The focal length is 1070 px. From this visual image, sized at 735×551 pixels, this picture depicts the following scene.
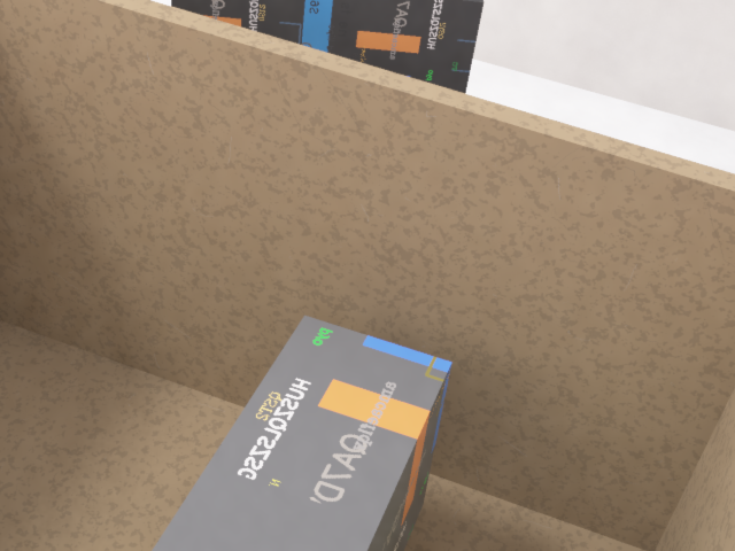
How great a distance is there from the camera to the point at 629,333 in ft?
1.502

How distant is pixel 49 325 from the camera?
595 mm

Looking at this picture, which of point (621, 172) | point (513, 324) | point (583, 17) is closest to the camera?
point (621, 172)

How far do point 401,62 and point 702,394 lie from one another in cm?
21.8

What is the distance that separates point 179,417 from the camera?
56.9cm

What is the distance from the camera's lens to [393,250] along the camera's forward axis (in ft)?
1.565

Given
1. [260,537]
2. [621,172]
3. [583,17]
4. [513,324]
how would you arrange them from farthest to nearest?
[583,17], [513,324], [621,172], [260,537]

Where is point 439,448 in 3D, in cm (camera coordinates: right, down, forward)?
(3.7, 8.8, 54.4)

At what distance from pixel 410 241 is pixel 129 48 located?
5.76 inches

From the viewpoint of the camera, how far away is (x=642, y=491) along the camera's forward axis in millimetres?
512

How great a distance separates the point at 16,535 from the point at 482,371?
230mm

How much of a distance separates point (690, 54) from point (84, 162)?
1.718 feet

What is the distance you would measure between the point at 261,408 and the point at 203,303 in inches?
5.21

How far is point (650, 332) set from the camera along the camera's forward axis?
454 mm

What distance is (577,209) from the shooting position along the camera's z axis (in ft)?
1.411

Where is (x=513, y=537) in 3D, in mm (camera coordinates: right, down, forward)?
(73, 132, 534)

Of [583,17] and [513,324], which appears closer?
[513,324]

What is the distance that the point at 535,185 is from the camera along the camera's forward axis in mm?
430

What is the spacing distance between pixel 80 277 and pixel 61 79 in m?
0.117

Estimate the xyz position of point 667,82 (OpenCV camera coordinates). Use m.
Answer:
(0.244, -0.157, 0.859)

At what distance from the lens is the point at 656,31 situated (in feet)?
2.746
